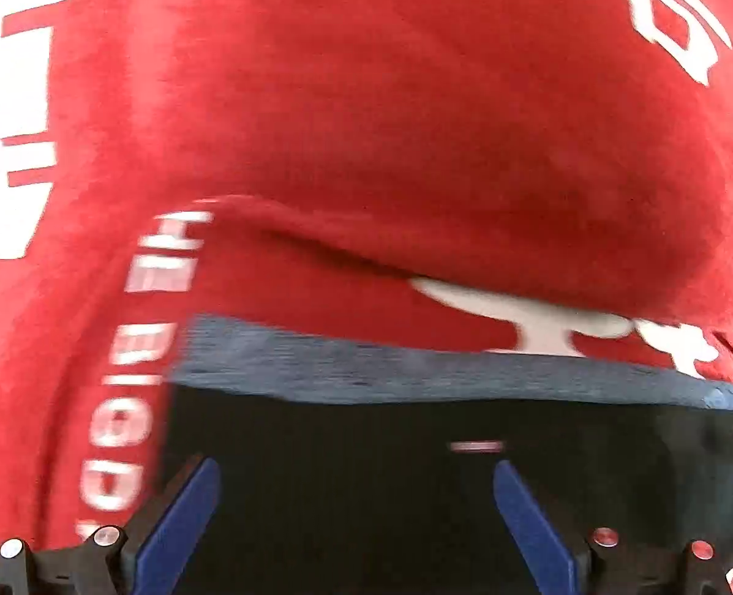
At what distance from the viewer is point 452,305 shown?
0.811 ft

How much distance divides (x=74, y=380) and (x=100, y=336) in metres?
0.03

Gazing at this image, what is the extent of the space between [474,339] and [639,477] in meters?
0.17

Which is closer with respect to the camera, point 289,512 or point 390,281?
point 289,512

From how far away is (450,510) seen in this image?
17.1 centimetres

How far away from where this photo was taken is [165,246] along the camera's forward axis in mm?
228

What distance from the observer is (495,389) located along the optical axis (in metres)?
0.21

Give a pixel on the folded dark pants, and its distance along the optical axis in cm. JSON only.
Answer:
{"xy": [353, 546], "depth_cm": 15.4}

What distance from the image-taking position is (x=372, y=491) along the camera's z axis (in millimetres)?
171

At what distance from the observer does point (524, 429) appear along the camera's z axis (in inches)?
8.01

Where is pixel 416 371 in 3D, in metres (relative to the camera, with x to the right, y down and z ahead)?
(0.028, 0.041, 0.208)

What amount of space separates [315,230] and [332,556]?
18.9 centimetres

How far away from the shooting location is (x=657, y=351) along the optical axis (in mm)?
274

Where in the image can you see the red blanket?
(415, 118)

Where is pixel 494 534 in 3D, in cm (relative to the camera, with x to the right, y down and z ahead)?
(7.1, 12.4, 16.6)

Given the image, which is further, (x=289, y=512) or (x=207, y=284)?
(x=207, y=284)

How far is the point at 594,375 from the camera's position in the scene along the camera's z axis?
234 millimetres

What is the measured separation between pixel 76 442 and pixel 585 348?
0.35 m
